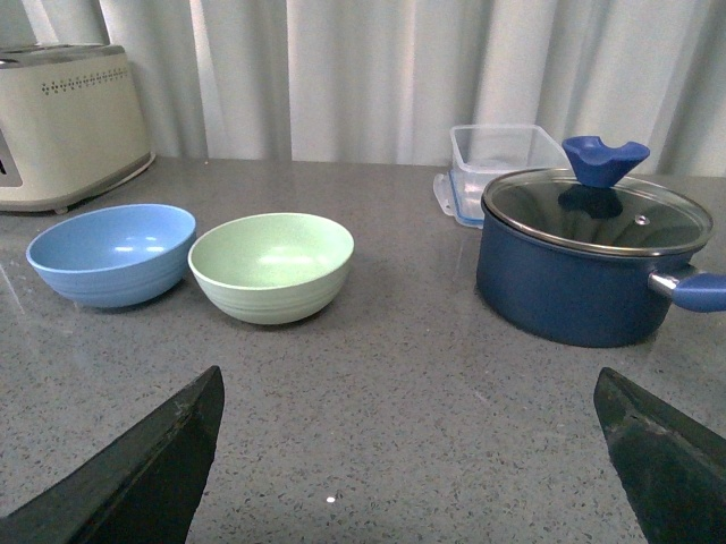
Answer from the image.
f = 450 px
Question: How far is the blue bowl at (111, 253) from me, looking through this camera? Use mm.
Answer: 443 millimetres

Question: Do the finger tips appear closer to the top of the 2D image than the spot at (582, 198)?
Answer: No

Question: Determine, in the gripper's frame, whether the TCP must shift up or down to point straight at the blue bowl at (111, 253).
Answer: Down

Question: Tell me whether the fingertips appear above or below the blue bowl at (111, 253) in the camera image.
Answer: Below

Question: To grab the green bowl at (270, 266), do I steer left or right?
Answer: Left

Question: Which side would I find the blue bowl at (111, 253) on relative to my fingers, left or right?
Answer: Left

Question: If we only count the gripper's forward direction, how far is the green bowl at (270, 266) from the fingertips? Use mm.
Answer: 303 millimetres

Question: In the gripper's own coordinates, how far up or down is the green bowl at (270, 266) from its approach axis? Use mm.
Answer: 138 millimetres down

